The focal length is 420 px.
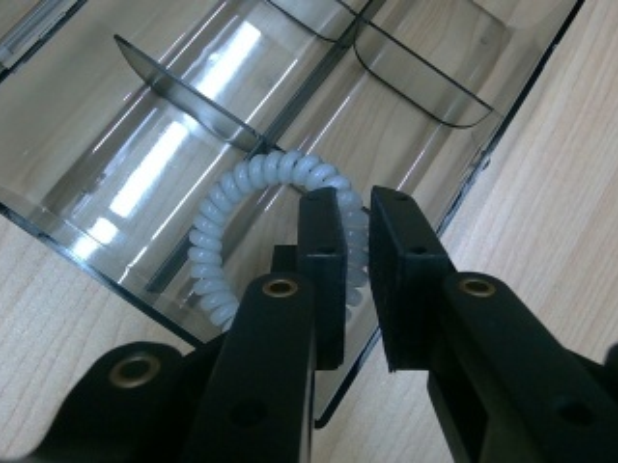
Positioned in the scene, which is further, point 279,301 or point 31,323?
point 31,323

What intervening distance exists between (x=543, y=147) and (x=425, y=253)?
0.432ft

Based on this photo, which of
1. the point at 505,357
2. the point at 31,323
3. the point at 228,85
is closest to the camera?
the point at 505,357

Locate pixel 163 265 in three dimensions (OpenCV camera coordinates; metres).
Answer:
(-0.052, 0.012, 0.153)

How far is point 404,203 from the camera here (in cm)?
10.4

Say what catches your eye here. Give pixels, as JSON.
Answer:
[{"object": "white coiled tie", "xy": [230, 203]}, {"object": "clear box", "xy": [31, 182]}]

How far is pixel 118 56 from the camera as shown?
0.537 ft

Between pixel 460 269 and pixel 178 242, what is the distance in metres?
0.109

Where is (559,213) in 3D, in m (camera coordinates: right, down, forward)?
(0.106, -0.008, 0.173)

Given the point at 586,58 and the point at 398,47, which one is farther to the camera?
the point at 586,58

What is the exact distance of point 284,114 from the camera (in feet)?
0.545

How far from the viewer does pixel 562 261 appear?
17.0 cm

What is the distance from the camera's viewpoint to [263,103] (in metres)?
0.166

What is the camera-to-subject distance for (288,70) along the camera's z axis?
0.170m

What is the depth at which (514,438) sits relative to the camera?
5.0 cm

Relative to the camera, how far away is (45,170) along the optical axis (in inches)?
6.04

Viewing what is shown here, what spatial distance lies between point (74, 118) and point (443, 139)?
5.64 inches

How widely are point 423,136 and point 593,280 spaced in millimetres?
94
